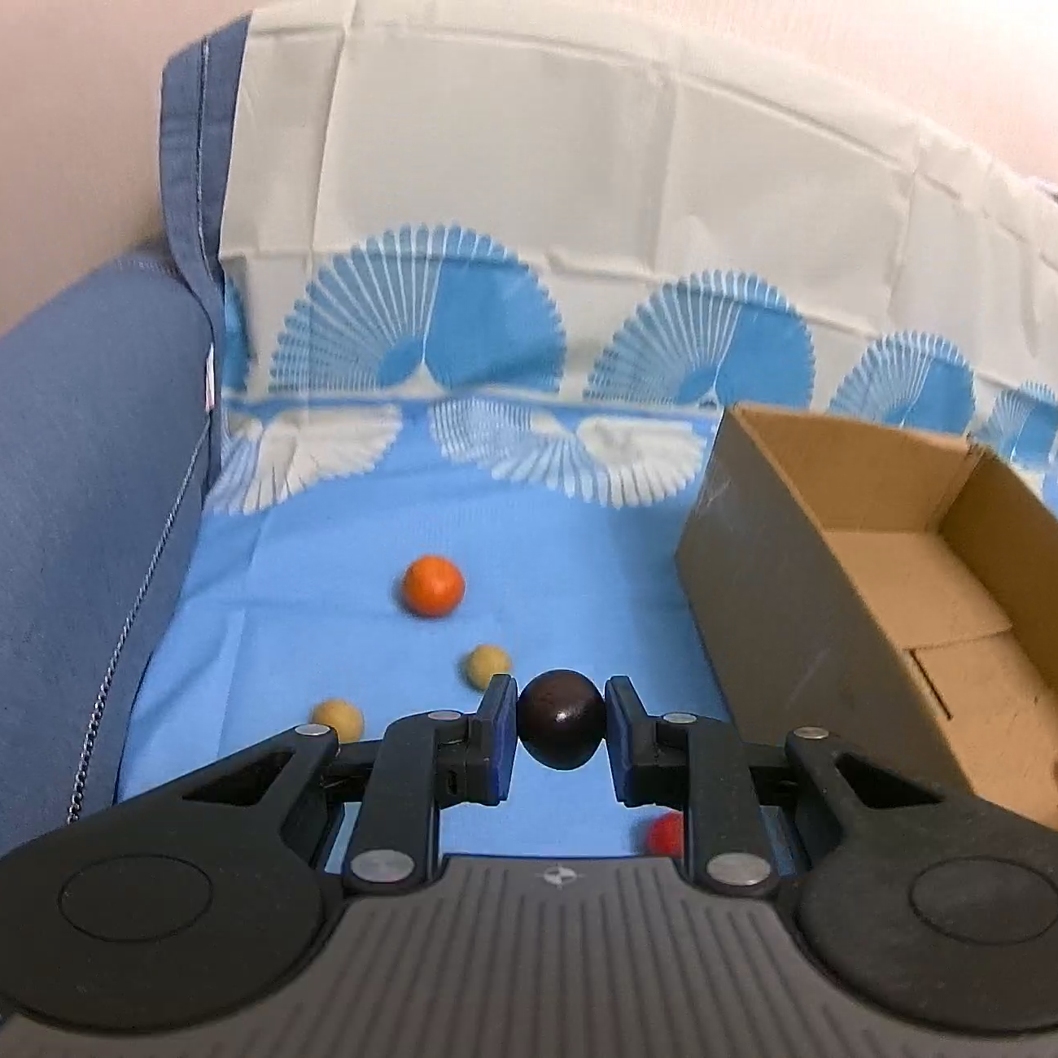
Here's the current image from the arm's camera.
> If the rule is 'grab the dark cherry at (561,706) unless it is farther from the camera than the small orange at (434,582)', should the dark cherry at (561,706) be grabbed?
yes
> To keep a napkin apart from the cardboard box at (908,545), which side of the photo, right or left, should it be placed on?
left
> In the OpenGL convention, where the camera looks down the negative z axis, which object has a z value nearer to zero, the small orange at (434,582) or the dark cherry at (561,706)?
the dark cherry
